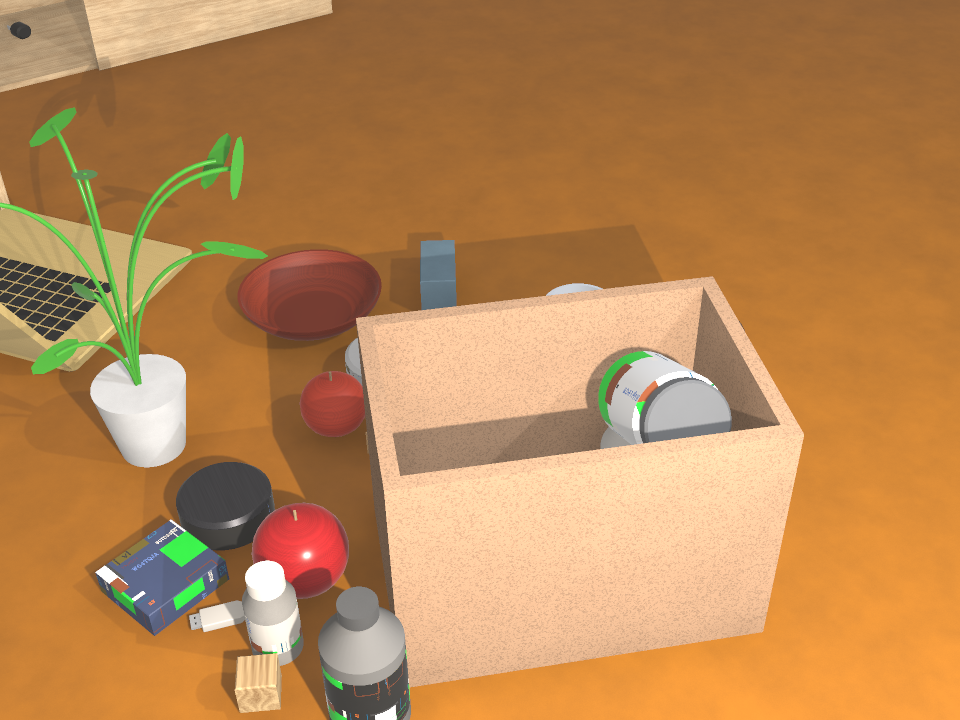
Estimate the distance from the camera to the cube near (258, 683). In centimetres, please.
92.1
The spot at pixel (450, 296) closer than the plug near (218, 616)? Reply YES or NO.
NO.
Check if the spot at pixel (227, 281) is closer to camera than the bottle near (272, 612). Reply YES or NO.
NO.
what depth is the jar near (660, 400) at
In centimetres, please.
89.1
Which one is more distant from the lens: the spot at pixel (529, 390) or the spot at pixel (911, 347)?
spot at pixel (911, 347)
